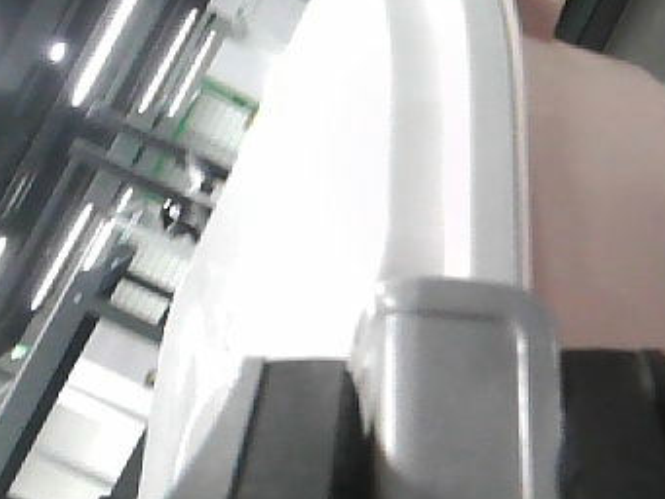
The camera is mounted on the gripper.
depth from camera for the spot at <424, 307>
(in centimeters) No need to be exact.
10cm
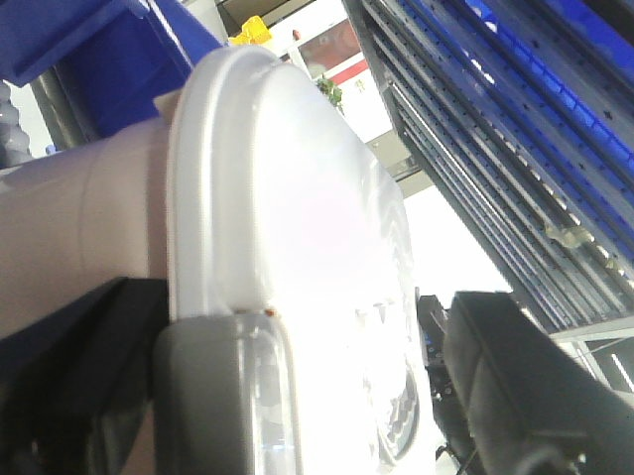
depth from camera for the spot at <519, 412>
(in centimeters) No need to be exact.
8cm
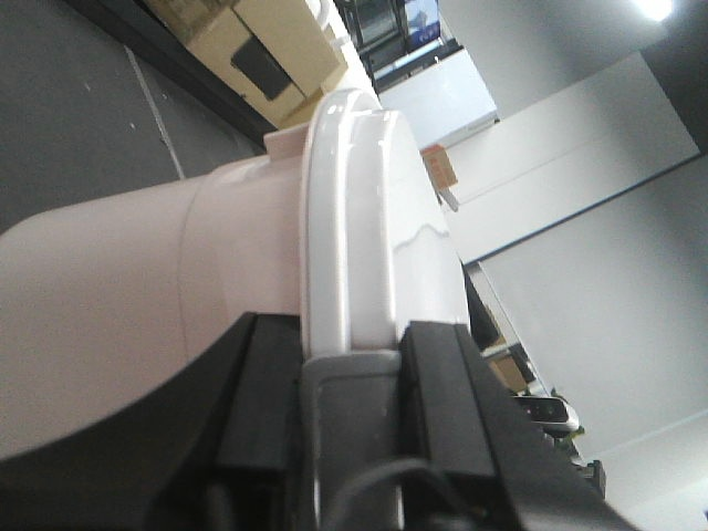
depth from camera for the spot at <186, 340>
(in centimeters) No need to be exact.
15cm
